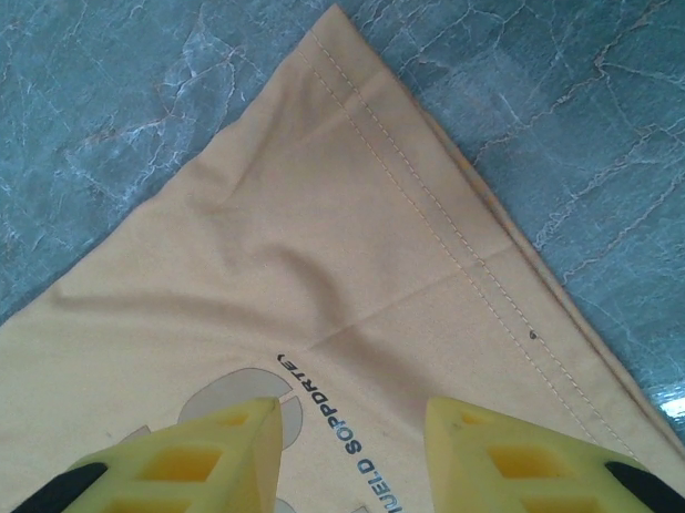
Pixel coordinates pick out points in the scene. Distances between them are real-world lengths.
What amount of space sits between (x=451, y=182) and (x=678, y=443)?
107 mm

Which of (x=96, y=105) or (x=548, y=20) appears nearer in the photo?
(x=548, y=20)

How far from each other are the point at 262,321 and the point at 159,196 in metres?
0.060

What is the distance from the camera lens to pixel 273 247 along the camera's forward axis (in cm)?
15.4

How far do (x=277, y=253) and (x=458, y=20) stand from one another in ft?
0.306

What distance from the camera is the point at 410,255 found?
14.2cm

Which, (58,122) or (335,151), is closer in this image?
(335,151)

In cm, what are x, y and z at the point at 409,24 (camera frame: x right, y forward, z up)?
(2.0, 12.9, 7.0)

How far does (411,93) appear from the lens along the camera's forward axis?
13.2 centimetres

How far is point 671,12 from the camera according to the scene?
0.365 ft

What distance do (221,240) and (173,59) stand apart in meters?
0.065

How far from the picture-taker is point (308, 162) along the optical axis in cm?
14.5

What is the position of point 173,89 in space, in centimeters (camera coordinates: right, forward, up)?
(-6.0, 15.3, 5.9)

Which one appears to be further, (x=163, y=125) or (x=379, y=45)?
(x=163, y=125)

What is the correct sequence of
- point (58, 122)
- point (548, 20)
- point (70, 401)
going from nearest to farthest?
point (548, 20)
point (58, 122)
point (70, 401)

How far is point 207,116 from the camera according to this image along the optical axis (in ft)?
0.498

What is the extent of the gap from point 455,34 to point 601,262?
0.264 ft

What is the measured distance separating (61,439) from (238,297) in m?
0.120

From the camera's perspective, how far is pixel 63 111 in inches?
6.56

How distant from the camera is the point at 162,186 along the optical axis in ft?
0.531

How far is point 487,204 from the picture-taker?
0.435ft

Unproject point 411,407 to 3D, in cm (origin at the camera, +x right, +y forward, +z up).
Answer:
(2.4, 15.2, -5.3)

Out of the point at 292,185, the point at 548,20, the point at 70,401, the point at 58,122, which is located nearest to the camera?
the point at 548,20
